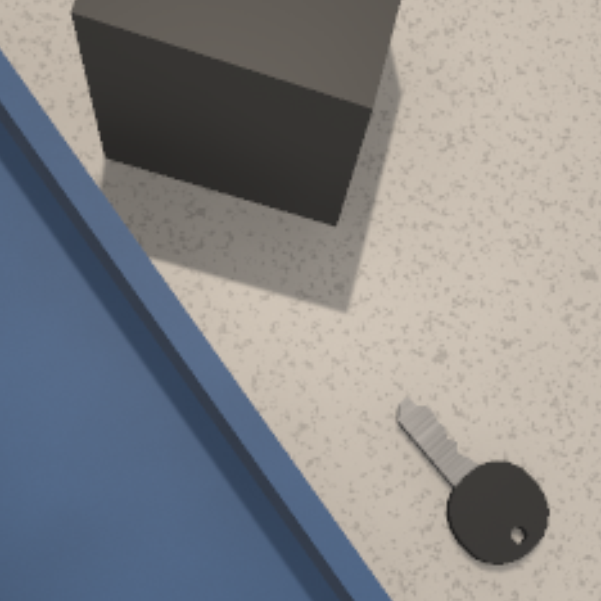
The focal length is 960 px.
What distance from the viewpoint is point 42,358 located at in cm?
22.2

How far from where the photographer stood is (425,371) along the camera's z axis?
0.232m

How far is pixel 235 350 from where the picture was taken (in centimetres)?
23.0

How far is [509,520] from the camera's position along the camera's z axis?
0.716 ft

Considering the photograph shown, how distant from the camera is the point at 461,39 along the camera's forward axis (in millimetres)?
262

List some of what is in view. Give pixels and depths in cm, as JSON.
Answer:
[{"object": "tray", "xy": [86, 525], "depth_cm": 21.1}, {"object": "key", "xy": [481, 494], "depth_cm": 22.0}]
